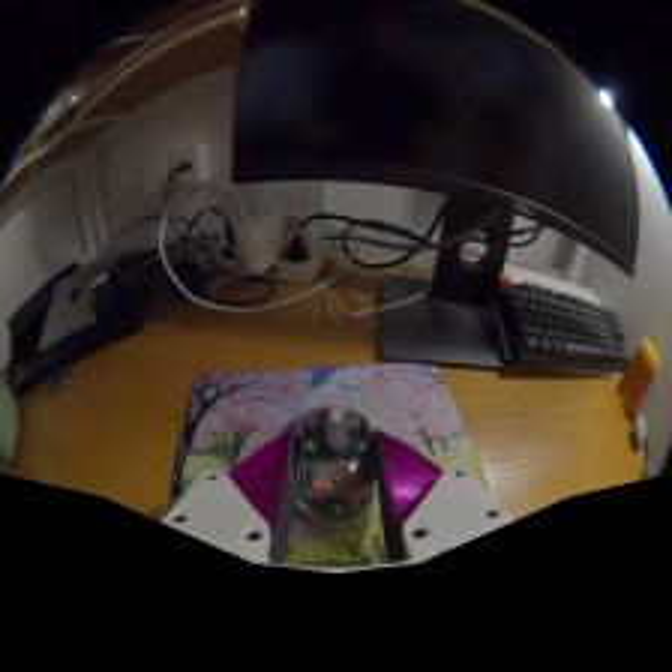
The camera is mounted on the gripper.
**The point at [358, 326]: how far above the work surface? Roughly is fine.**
~0 centimeters

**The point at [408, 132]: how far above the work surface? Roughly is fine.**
~23 centimeters

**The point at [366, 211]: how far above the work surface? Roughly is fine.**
~10 centimeters

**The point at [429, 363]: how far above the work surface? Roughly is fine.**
~0 centimeters

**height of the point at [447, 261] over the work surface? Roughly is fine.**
~8 centimeters

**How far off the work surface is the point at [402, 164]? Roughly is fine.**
~20 centimeters

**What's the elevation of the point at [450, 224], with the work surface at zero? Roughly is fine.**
~13 centimeters

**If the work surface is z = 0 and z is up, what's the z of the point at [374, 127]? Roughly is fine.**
~23 centimeters

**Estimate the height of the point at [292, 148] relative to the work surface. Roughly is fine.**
~21 centimeters

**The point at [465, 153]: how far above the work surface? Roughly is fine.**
~22 centimeters

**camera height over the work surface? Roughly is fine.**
~21 centimeters

